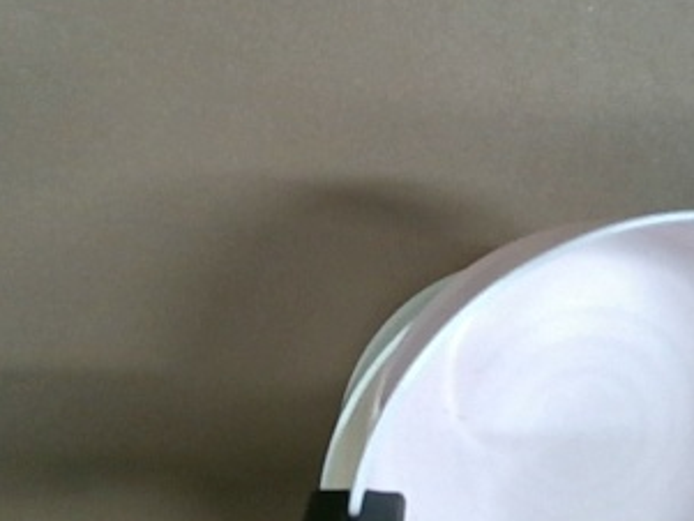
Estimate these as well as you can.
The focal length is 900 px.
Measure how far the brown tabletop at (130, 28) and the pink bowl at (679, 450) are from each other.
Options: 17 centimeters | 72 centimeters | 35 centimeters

17 centimeters

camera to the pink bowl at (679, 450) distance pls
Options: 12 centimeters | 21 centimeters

21 centimeters

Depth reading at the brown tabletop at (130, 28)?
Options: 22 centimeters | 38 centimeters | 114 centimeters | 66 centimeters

22 centimeters

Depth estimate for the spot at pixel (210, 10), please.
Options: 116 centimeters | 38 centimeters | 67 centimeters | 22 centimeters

22 centimeters

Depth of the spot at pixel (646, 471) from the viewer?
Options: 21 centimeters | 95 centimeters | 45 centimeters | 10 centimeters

21 centimeters

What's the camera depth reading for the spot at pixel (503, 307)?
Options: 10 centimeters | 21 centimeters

21 centimeters

